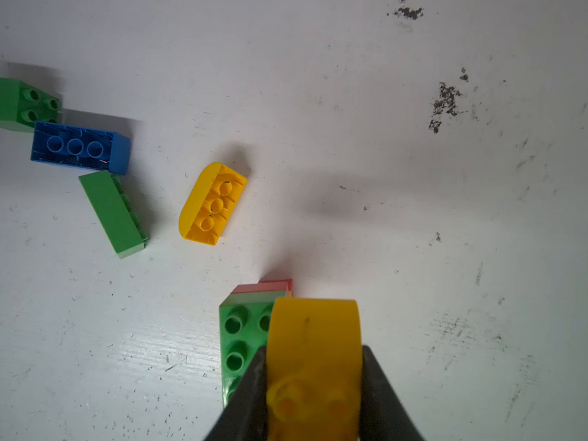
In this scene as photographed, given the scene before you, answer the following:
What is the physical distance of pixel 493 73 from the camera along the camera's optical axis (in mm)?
232

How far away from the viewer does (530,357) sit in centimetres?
23.1

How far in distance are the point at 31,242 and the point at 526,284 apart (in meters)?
0.472

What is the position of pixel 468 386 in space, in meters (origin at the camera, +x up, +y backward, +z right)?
(-0.154, -0.233, 0.174)

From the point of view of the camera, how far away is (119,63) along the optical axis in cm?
24.1

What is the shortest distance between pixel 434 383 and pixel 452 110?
25.3 cm

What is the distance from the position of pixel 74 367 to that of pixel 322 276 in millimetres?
238

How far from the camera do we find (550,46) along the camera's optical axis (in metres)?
0.230

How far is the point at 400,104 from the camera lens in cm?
23.5

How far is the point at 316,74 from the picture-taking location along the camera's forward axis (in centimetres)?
23.7

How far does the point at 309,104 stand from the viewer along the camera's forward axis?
9.33 inches

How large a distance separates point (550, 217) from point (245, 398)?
321 millimetres

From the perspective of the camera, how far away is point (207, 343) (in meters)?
0.240

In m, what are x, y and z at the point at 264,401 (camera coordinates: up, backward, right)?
(-0.054, -0.081, -0.009)

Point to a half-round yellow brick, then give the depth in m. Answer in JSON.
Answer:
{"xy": [314, 327], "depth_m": 0.084}
